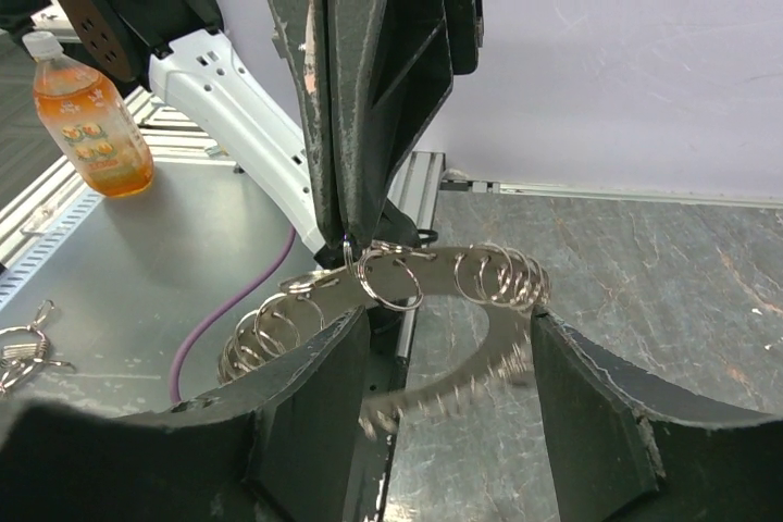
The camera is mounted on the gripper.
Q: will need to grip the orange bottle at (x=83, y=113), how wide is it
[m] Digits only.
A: 0.092
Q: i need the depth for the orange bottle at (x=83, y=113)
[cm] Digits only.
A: 56.0
